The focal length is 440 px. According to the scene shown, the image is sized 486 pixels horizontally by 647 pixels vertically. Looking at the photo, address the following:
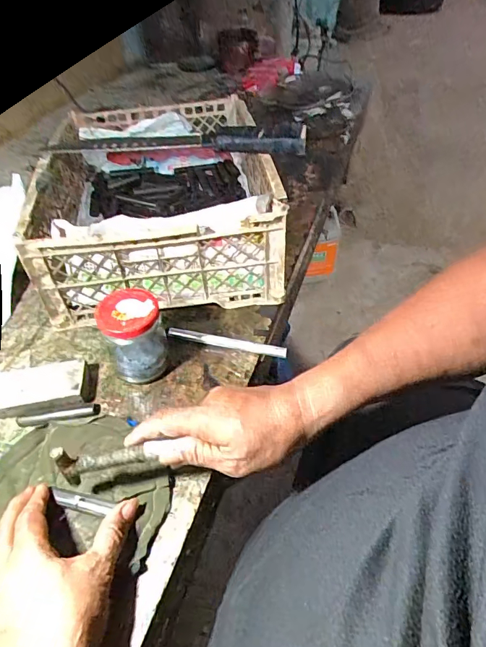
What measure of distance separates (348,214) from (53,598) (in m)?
1.576

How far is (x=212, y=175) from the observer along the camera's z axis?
0.794 m

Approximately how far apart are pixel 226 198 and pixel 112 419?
439 millimetres

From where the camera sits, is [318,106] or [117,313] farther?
[318,106]

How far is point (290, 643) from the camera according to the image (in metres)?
0.220

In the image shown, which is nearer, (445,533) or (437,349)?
(445,533)

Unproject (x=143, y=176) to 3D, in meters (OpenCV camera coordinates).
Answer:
(-0.179, -0.265, 0.788)

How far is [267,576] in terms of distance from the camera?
28.0cm

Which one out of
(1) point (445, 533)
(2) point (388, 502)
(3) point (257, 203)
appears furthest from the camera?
(3) point (257, 203)

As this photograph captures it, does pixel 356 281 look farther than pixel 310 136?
Yes

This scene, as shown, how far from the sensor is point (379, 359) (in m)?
0.355

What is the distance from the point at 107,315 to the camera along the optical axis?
447 mm

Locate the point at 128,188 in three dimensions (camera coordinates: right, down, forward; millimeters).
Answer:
(-204, -241, 780)

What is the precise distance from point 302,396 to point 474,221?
1.410m

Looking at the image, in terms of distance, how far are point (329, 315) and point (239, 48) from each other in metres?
0.776

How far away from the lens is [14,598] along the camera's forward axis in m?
0.307

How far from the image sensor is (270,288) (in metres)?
0.572

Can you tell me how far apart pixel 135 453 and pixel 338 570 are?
0.660 feet

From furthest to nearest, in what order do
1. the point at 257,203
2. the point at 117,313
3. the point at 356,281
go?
the point at 356,281 > the point at 257,203 > the point at 117,313

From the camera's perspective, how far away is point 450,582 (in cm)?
18.8

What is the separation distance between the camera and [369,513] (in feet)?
0.809

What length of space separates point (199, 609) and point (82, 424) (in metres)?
0.534

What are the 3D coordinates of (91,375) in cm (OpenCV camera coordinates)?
(-17.8, 6.1, 51.4)
